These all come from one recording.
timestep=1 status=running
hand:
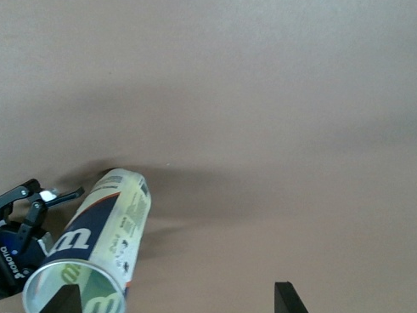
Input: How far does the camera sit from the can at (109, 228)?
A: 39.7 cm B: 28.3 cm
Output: B
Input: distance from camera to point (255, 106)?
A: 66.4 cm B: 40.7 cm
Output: B
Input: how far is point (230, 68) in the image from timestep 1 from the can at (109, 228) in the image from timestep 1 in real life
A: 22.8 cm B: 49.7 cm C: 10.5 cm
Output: A
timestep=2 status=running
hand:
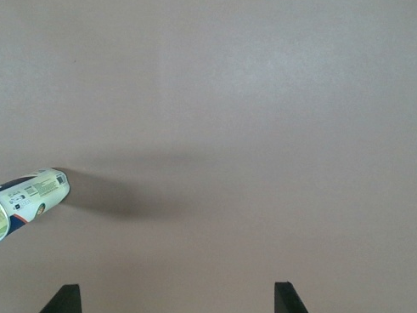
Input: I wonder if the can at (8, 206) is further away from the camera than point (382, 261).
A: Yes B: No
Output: B
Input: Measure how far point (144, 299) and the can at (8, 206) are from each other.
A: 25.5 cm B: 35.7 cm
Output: B
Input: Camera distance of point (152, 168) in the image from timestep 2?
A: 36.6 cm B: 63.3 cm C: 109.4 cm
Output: B
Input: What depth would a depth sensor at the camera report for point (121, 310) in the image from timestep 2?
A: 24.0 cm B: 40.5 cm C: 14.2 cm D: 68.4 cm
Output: D
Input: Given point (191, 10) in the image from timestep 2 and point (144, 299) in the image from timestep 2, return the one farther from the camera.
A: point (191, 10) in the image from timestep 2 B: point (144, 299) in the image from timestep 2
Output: B
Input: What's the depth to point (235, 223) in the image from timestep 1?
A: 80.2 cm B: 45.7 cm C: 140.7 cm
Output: B
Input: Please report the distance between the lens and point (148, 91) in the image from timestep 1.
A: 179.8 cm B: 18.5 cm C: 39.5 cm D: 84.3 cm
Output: C
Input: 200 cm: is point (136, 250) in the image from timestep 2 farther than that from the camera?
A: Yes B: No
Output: B
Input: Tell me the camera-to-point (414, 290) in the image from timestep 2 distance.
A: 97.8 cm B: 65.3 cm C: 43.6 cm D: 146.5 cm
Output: B
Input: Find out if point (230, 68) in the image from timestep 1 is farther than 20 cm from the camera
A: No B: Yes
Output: B
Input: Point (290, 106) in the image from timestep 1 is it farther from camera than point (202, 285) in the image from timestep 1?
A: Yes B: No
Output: B
